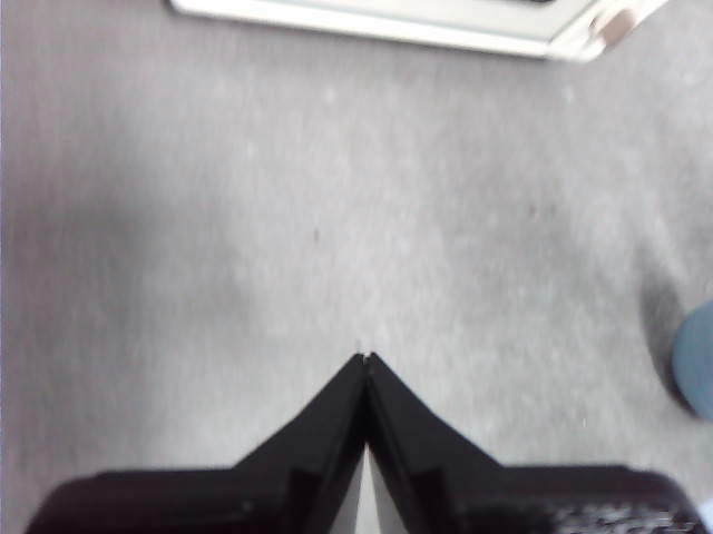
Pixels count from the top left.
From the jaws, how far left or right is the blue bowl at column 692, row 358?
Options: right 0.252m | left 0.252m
right 0.252m
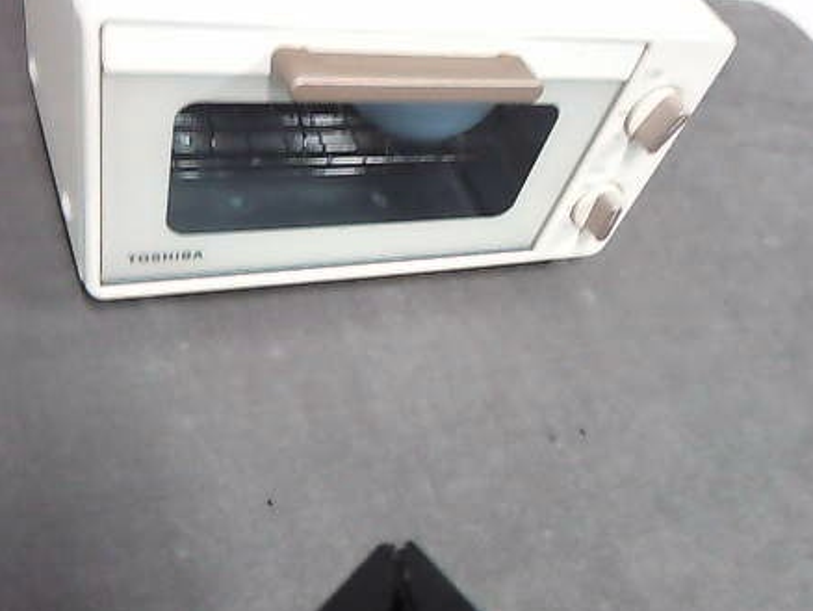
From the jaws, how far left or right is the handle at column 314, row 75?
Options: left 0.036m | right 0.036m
left 0.036m
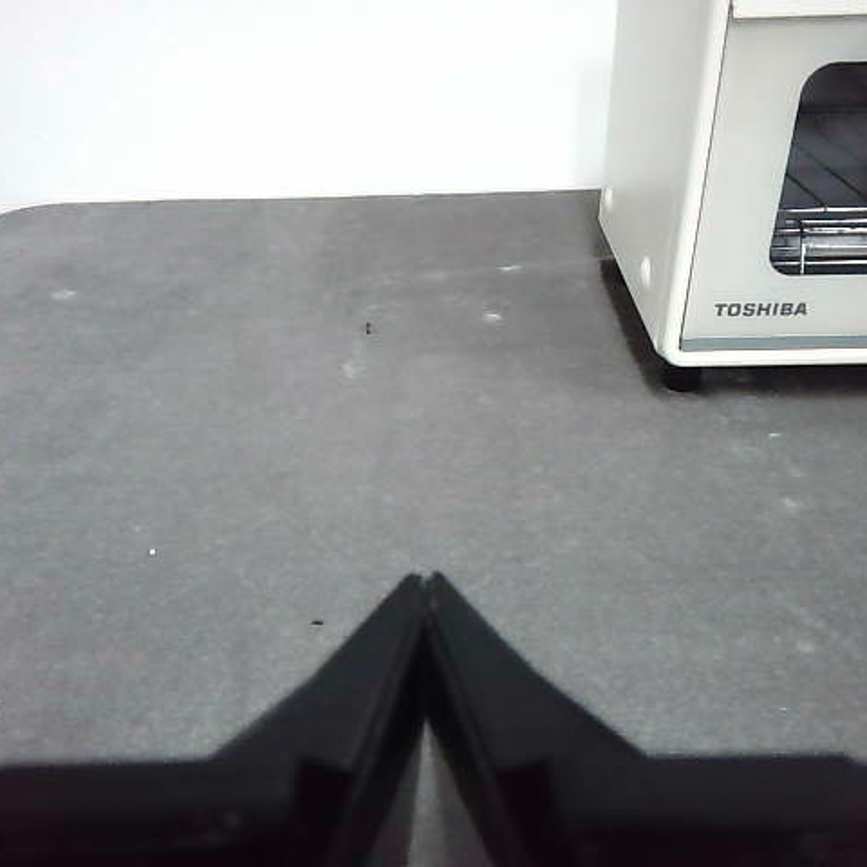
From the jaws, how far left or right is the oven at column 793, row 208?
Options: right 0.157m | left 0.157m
right 0.157m
